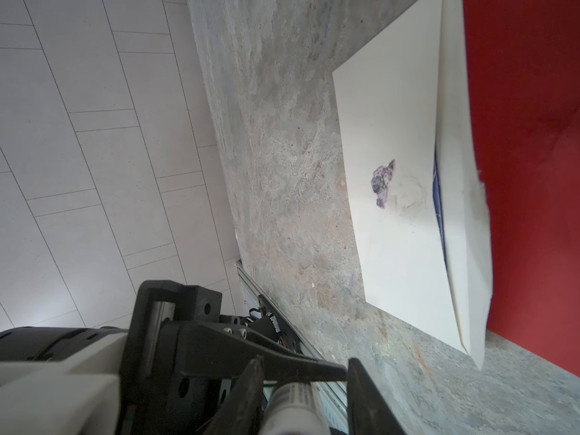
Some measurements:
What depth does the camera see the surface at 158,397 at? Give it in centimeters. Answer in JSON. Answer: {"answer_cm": 10.0}
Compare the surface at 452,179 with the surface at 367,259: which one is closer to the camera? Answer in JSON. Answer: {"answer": "surface at 452,179"}
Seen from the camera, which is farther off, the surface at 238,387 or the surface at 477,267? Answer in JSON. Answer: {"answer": "surface at 477,267"}
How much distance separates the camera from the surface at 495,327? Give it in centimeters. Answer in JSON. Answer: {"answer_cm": 15.0}
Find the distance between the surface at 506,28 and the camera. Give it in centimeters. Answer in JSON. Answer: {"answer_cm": 12.3}
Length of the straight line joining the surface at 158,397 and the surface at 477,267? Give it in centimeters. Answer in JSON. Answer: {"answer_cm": 18.9}
